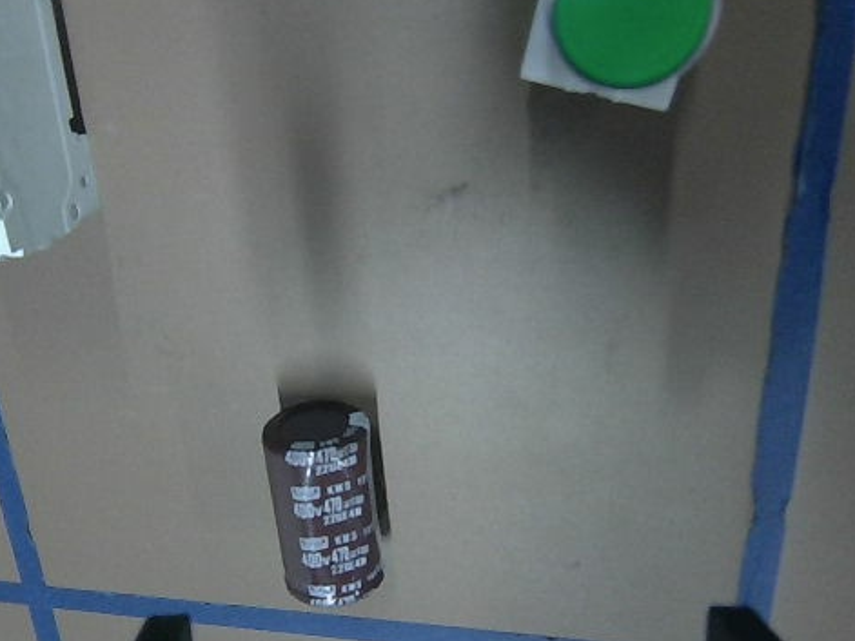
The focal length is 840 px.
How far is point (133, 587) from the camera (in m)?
0.289
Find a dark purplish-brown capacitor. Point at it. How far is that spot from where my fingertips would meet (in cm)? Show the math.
Where the fingertips would meet: pixel (442, 629), depth: about 16.0 cm
Dark purplish-brown capacitor: pixel (318, 442), depth: about 22.1 cm
Forward = object depth - fingertip depth = 22.1 - 16.0 = 6.1 cm
Right of the fingertips: about -2.8 cm
Down from the fingertips: about -2.7 cm
Straight-line distance = sqrt(forward^2 + right^2 + down^2) = sqrt(6.1^2 + (-2.8)^2 + (-2.7)^2) = 7.2 cm
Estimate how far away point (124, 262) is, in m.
0.239
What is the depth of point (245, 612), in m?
0.283
